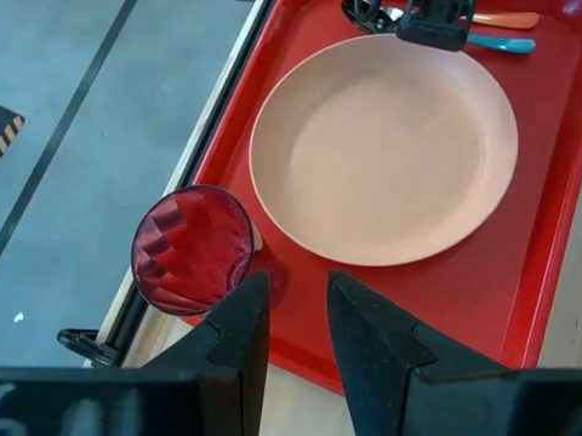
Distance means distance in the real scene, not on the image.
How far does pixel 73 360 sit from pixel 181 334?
1.22m

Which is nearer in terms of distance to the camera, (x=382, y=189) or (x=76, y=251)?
(x=382, y=189)

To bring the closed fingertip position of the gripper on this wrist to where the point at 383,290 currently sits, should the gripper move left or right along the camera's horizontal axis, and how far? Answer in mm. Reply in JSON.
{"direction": "right", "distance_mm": 84}

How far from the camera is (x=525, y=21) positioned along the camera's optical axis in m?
0.43

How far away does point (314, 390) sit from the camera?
364 mm

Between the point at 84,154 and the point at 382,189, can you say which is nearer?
the point at 382,189

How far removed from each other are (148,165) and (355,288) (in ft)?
5.16

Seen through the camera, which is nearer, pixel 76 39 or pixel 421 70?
pixel 421 70

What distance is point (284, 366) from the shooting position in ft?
1.19

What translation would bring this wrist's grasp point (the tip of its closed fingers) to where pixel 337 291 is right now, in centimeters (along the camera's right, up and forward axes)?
(0.8, 0.3, -1.7)

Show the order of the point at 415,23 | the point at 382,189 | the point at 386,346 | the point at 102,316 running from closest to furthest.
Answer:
the point at 386,346, the point at 415,23, the point at 382,189, the point at 102,316

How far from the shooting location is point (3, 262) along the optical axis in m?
1.56

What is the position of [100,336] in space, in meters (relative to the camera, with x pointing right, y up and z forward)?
(-0.208, -0.129, 0.412)

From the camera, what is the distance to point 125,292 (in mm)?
422

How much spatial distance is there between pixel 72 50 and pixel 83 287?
1.20 m

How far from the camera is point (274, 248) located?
0.42 metres

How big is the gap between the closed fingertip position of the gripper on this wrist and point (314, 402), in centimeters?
29.3

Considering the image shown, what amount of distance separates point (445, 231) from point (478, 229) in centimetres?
4.0

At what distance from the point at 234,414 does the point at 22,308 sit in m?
1.80

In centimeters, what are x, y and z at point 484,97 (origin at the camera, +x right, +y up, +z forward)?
(18.5, 11.6, 38.9)

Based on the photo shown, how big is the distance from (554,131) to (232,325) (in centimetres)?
42.7

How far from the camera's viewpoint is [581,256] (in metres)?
0.35

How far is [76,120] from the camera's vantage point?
1700mm

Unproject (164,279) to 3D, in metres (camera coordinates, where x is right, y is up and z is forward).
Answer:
(-0.091, -0.044, 0.275)

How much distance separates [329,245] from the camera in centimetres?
38.1

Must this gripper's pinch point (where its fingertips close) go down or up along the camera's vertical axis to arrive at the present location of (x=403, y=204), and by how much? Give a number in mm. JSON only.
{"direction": "up", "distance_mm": 34}

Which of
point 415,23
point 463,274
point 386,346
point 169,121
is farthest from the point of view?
point 169,121
